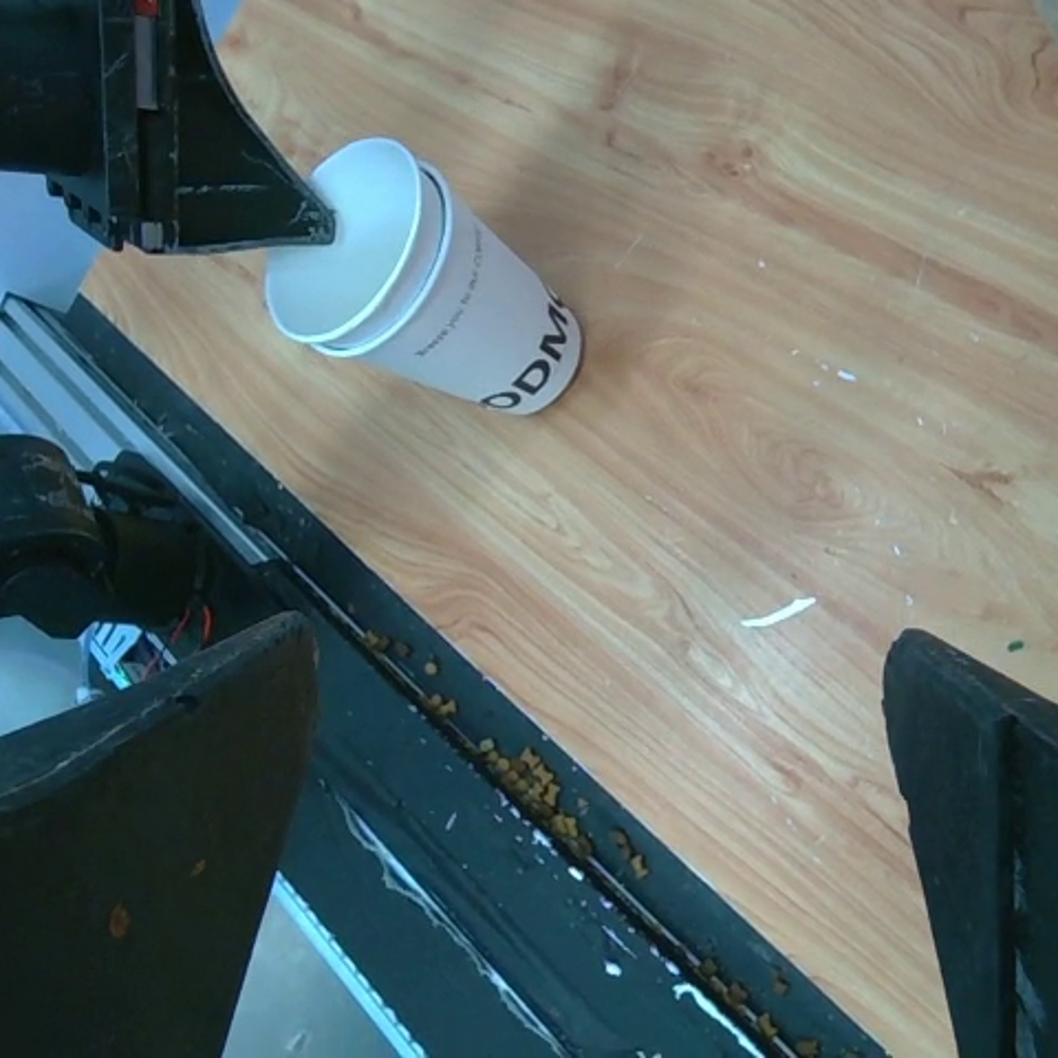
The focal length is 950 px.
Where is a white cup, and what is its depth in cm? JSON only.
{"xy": [415, 298], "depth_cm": 36.7}
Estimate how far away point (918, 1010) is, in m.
0.355
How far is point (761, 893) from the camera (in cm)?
38.8
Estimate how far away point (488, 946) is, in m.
0.438
